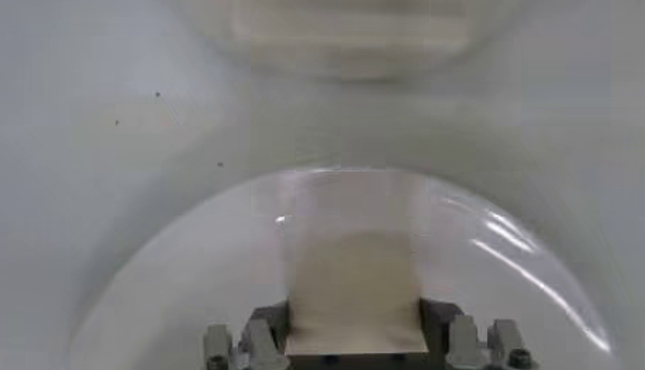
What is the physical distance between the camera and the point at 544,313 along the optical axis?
0.26 meters

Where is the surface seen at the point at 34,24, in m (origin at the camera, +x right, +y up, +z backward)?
(-0.182, 0.101, -0.308)

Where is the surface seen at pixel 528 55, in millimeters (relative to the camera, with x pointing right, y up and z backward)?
(135, 84, -301)

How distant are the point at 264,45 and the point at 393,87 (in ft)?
0.28

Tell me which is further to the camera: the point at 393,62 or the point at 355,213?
the point at 393,62

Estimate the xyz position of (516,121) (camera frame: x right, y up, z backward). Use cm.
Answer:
(12.3, 4.0, -29.2)

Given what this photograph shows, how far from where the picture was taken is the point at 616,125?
0.29 metres

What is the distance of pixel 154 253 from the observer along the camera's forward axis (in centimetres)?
25.4

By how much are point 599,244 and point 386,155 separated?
0.14 m

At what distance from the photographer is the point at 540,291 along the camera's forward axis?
10.06 inches

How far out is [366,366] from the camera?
0.16m

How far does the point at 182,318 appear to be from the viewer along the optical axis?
10.18 inches

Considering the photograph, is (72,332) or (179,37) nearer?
(72,332)

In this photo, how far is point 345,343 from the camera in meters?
0.22

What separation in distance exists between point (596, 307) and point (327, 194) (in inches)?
6.96

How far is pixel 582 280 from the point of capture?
0.27 metres

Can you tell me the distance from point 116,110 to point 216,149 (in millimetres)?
67

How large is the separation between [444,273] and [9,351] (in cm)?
25.6

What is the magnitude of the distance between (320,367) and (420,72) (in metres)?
0.21

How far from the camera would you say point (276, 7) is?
1.003 ft
